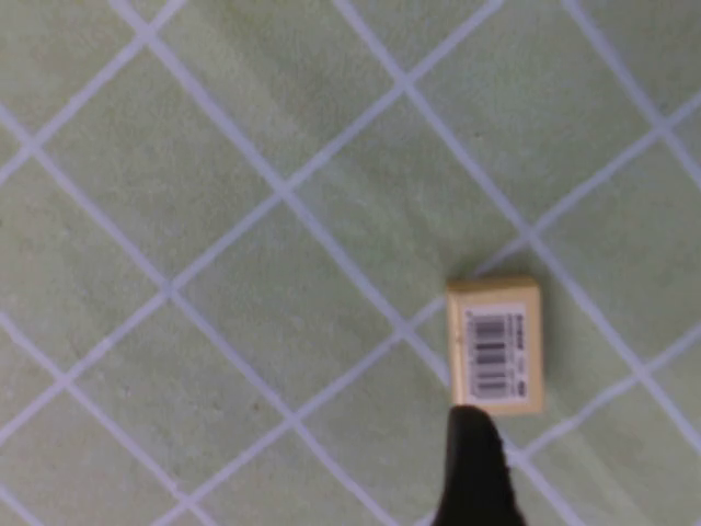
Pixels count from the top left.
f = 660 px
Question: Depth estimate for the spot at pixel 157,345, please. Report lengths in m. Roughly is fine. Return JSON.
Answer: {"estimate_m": 0.18}

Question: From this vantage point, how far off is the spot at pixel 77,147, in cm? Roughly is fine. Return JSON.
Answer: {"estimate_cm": 17}

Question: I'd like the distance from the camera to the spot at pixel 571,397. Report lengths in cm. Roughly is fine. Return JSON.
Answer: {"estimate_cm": 18}

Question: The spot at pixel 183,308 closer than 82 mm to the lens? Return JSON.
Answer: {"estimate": false}

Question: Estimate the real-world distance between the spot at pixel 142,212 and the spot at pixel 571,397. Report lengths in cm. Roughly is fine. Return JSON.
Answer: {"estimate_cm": 13}

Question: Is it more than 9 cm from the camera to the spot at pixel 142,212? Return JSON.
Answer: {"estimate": true}

